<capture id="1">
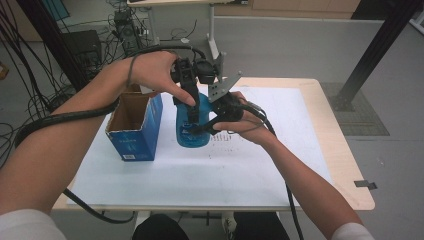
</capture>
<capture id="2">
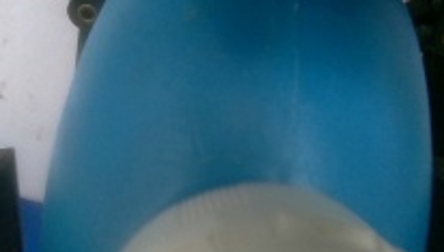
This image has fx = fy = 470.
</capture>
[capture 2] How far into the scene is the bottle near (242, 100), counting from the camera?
around 7.9 cm

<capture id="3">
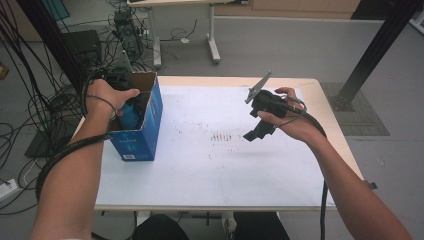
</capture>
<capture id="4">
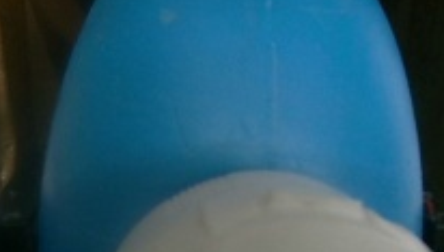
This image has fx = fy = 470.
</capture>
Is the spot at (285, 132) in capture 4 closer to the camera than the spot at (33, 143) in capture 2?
yes

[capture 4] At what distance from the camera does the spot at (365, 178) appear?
around 8.2 cm

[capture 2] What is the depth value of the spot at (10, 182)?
around 9.5 cm

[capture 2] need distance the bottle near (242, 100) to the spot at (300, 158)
around 1.4 cm

